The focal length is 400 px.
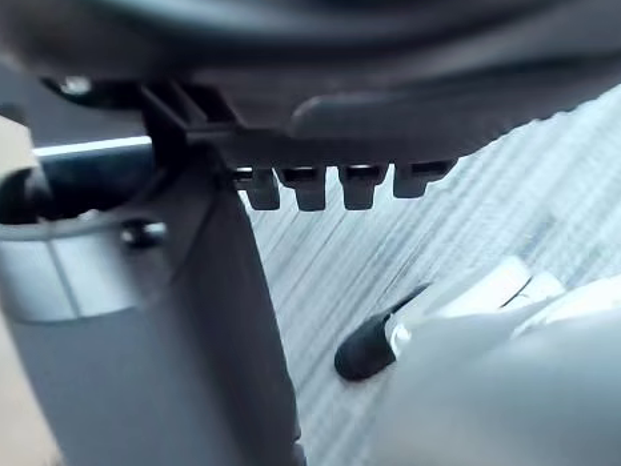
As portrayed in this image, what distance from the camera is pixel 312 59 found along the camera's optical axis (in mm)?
50

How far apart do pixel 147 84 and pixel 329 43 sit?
0.024 metres

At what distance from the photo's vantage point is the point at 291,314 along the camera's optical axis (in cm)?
60.8

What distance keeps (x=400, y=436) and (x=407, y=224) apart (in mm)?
475

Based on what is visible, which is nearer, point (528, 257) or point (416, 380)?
point (416, 380)

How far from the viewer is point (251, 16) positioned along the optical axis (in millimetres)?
46

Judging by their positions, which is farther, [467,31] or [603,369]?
[603,369]

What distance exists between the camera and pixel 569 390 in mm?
70

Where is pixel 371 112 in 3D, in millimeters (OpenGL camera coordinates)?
(9, 18, -61)

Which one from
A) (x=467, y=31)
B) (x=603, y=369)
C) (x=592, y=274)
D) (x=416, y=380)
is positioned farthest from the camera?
(x=592, y=274)

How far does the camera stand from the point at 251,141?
0.070 meters

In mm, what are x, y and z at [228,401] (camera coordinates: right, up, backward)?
(-13, -26, -60)

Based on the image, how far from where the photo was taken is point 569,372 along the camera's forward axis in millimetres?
73

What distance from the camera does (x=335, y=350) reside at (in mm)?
582

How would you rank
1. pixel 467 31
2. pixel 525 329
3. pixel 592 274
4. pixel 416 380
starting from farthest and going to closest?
pixel 592 274 > pixel 416 380 > pixel 525 329 > pixel 467 31

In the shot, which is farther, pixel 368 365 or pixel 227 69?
pixel 368 365

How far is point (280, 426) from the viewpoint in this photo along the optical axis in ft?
0.244

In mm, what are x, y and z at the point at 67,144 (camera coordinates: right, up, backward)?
(-31, 11, -53)

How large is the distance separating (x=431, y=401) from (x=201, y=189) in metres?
0.112

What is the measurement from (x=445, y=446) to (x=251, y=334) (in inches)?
3.13

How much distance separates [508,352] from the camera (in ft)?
0.341

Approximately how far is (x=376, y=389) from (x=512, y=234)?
0.289m
